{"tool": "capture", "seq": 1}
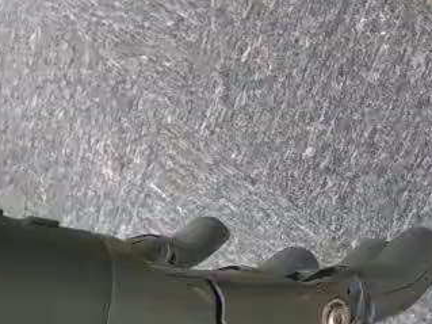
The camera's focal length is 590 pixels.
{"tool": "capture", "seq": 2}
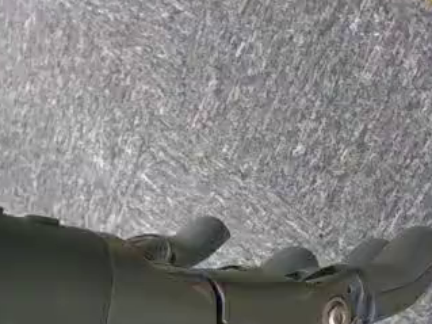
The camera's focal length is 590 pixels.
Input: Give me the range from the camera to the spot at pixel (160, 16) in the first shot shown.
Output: 1.171 metres
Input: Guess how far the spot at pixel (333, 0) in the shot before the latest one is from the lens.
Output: 0.909 metres
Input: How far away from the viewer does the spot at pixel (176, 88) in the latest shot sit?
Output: 1.153 metres
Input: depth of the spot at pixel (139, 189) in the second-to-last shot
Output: 1.259 metres
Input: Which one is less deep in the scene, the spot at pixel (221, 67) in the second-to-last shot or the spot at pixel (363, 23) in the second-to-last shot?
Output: the spot at pixel (363, 23) in the second-to-last shot
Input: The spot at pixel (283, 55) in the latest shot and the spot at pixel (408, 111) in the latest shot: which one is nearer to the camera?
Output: the spot at pixel (408, 111) in the latest shot
